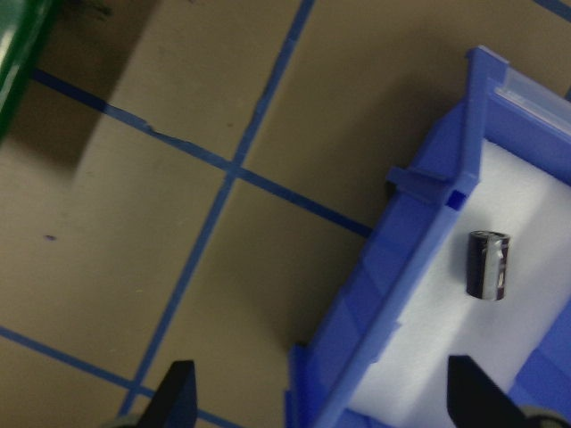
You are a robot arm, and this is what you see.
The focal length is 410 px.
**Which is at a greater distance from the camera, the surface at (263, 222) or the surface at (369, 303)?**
The surface at (263, 222).

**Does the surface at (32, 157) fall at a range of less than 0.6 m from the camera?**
Yep.

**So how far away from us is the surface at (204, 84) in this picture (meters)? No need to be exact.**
Around 0.35 m.

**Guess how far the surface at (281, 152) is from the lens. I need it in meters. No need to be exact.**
Around 0.36 m.

